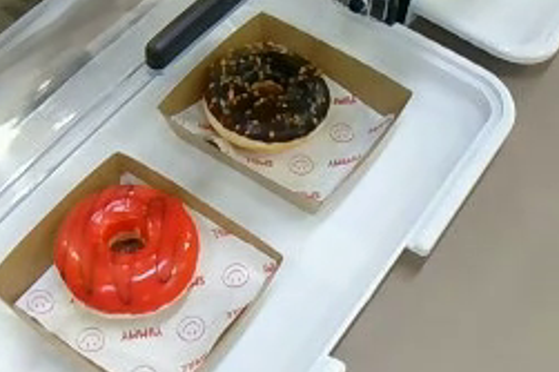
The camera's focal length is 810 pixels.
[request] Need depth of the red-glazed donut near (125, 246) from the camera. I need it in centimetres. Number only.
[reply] 49.7
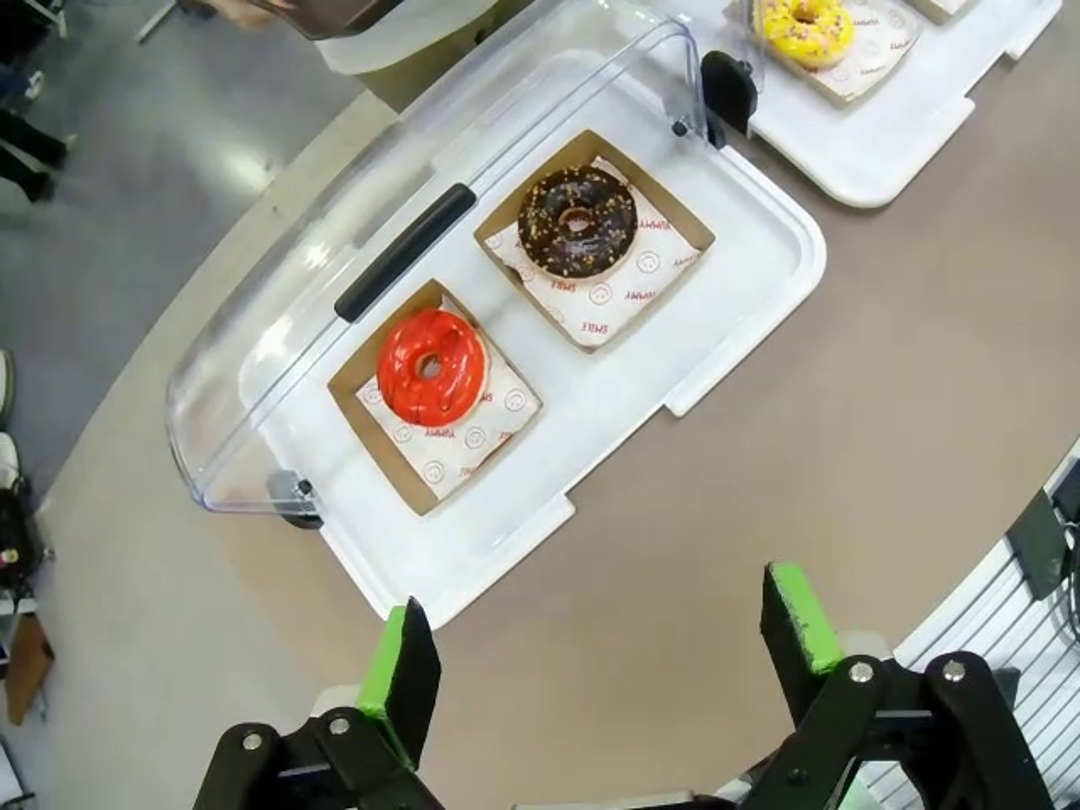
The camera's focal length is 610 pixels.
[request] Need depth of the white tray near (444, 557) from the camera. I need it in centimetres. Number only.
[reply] 47.6
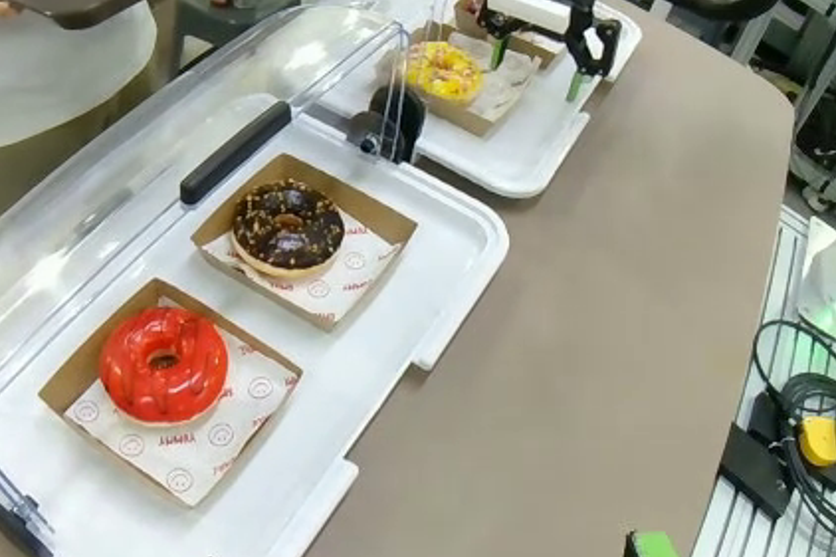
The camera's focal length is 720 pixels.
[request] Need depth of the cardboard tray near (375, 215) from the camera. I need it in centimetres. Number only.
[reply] 60.9
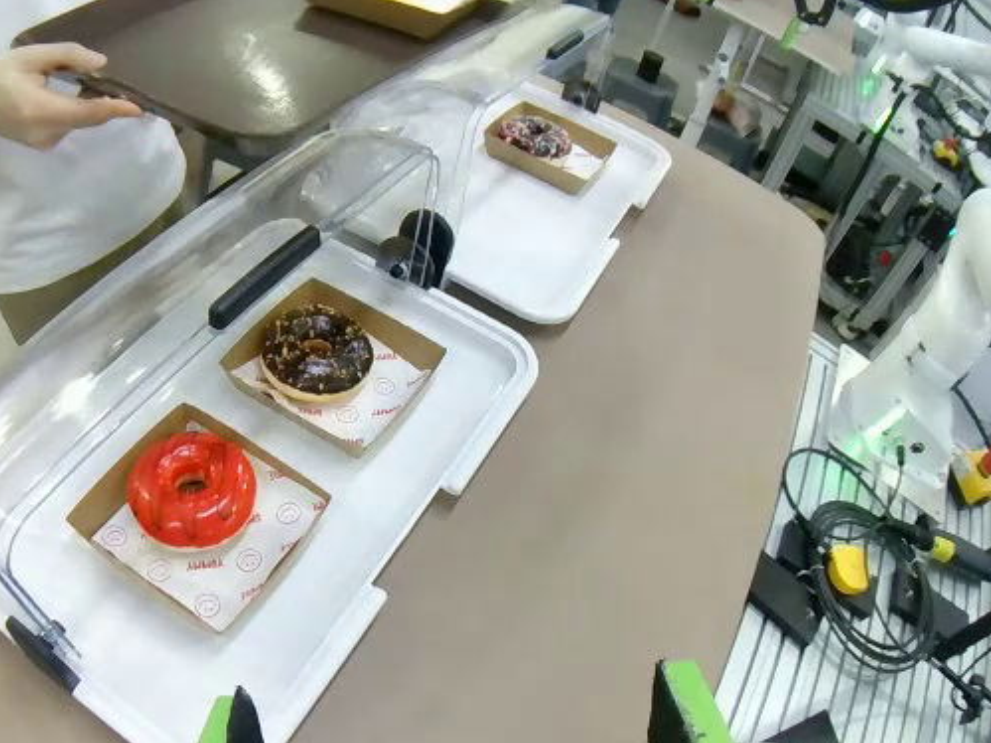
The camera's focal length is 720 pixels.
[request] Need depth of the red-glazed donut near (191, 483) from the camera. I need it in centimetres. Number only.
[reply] 49.8
